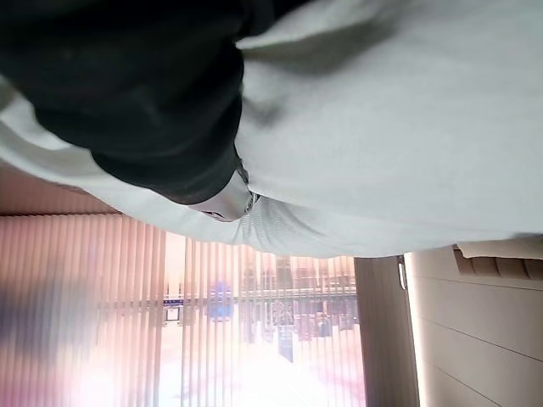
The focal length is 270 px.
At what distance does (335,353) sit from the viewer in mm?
1794

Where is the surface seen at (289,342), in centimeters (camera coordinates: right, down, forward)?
(20.8, 83.9, 179.0)

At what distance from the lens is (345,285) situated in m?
1.864

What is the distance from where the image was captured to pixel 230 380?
5.703ft

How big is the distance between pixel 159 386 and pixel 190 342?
0.323m

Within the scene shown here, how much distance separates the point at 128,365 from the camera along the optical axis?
1732 millimetres

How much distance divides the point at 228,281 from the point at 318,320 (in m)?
0.666

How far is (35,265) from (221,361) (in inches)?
54.42

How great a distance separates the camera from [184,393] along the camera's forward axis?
171.7 centimetres

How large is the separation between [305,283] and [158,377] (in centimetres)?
113.0

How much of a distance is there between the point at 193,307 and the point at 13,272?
120.0 centimetres

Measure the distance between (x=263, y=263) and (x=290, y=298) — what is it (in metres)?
0.299

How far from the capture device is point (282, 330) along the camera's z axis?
179.9 cm

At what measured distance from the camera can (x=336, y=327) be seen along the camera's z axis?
1.819 m

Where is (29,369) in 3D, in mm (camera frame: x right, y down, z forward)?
(-1461, 975, 1693)

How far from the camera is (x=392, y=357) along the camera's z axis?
171.1 centimetres

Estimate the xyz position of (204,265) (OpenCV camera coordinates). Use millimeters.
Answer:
(-368, 339, 1837)

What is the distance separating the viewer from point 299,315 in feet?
5.966
